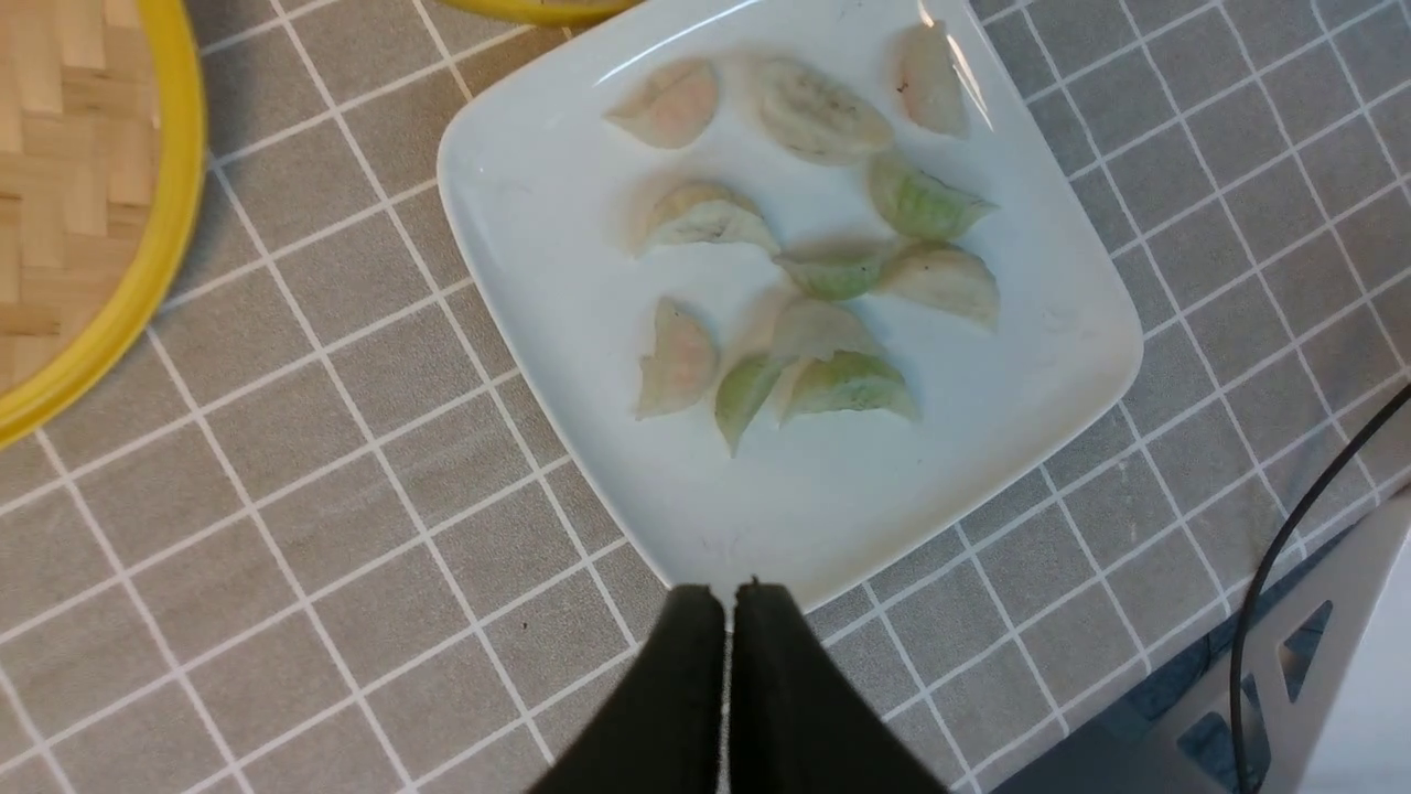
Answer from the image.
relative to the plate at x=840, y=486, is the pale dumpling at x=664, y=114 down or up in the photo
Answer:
Up
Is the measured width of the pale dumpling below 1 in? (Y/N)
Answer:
N
